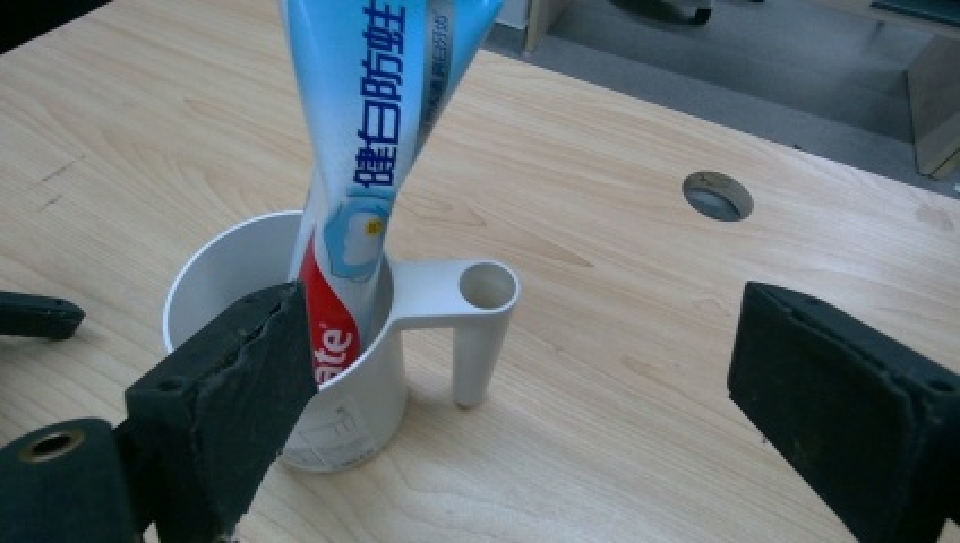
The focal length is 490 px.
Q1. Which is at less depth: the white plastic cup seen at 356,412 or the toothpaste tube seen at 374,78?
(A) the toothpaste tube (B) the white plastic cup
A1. A

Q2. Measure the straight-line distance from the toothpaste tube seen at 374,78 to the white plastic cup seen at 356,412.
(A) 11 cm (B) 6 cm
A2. A

